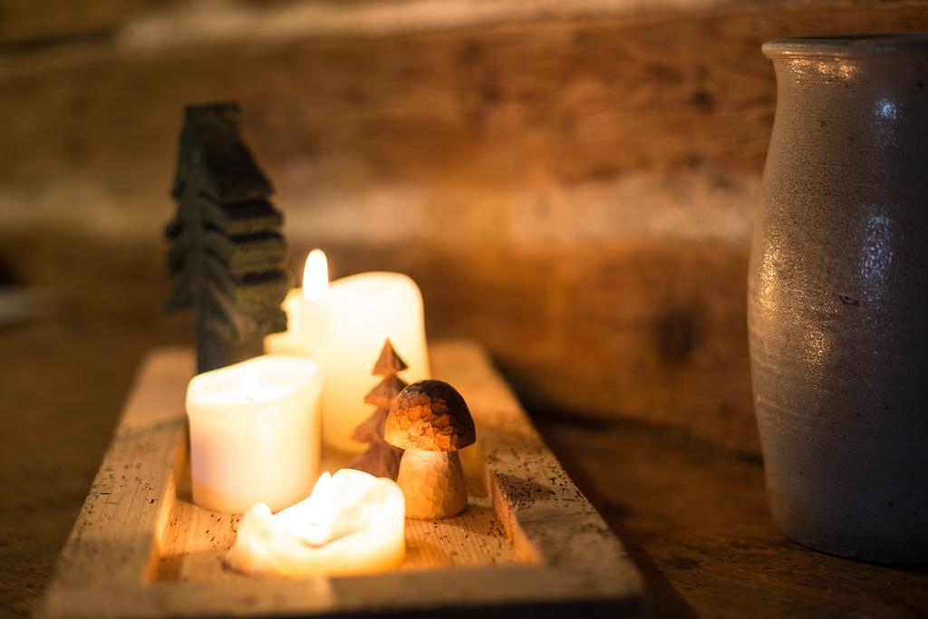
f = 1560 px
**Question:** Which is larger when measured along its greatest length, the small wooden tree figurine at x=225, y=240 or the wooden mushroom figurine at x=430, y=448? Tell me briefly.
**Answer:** That would be the small wooden tree figurine.

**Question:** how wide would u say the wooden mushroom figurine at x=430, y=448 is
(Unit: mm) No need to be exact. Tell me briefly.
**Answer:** Looks like 39 mm.

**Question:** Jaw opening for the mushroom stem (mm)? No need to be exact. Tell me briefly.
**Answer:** About 30 mm across.

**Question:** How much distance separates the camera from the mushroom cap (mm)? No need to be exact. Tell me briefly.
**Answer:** 711 mm or so.

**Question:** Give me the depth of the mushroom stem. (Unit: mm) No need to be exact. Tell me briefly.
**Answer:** Roughly 726 mm from the viewpoint.

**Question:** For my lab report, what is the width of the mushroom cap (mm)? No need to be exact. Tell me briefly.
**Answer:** 39 mm, roughly.

